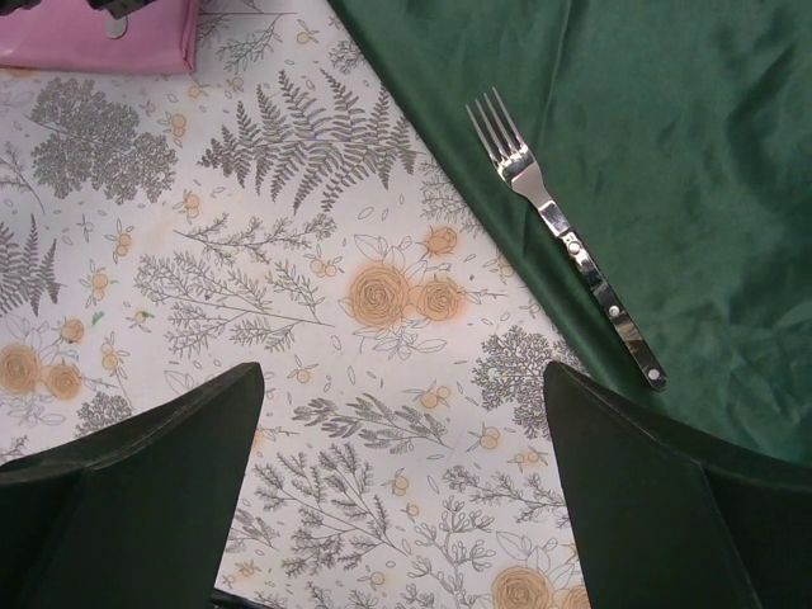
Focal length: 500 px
Prompt: do i go right to grab the fork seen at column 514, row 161?
Response: yes

Prompt: Say how far the tool tip is from the napkin seen at column 60, row 34. Tell me briefly.
Response: Approximately 40.6 cm.

Prompt: Quick check: fingertips to the fork, along the approach axis, how far? Tell me briefly.
Response: About 20.0 cm along the axis.

